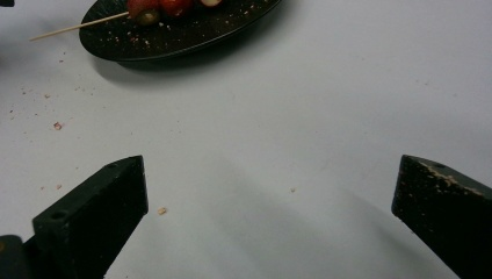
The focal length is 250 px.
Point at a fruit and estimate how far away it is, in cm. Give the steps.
Pixel: (145, 11)
Edges: (129, 12), (158, 12)
Apparent span = 158 - 129 = 29 px
Real span ≈ 2.5 cm
Distance = focal length * real span / apparent span = 250 * 2.5 / 29 = 21.6 cm
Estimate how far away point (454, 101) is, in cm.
13.6
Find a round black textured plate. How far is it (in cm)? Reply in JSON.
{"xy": [118, 41], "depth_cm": 22.2}
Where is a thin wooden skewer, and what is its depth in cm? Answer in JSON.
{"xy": [122, 14], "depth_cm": 25.3}
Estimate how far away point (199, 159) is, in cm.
14.7
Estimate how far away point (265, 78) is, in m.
0.177
